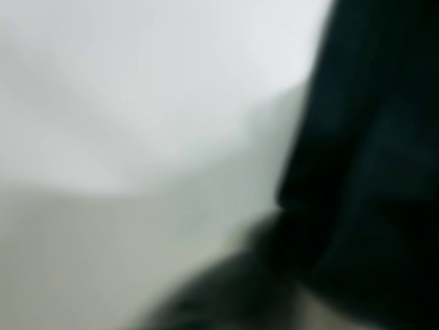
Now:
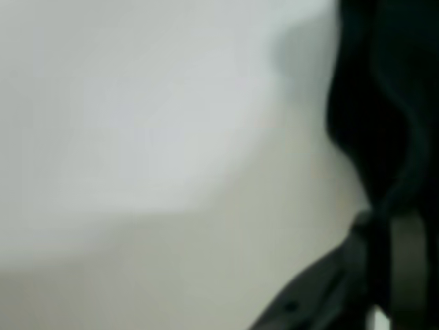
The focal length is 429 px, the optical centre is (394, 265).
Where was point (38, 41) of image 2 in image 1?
out of view
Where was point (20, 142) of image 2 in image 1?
out of view
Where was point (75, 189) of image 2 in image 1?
out of view
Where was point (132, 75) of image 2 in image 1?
out of view
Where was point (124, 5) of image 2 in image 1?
out of view
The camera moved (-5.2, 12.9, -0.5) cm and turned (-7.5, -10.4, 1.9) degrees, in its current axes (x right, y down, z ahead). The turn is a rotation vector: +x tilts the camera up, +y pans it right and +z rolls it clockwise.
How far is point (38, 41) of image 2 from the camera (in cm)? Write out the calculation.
In image 1: out of view, so can't triangulate
Depth by eye: about 11.6 cm
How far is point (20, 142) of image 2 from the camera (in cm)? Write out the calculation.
In image 1: out of view, so can't triangulate
Depth by eye: about 11.8 cm
